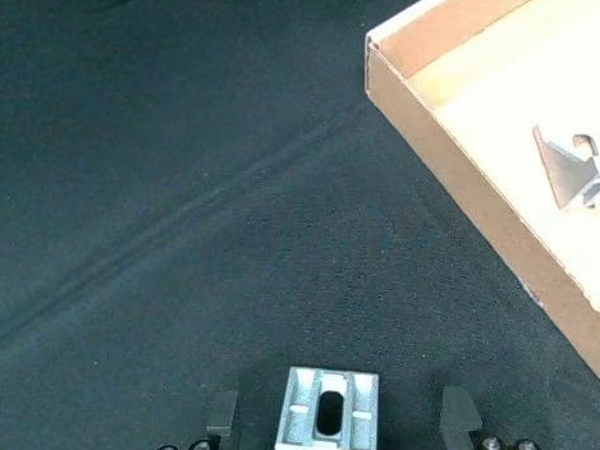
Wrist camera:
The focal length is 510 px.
**Question:** What distance is pixel (92, 109) from the camera at?
**Answer:** Approx. 25.1 centimetres.

**Question:** Find the distance between pixel (363, 55) and the camera.
**Answer:** Approx. 24.8 centimetres.

**Question:** In three-dimensional space, how far apart are pixel (508, 248) and pixel (271, 267)?
**Answer:** Approx. 9.6 centimetres.

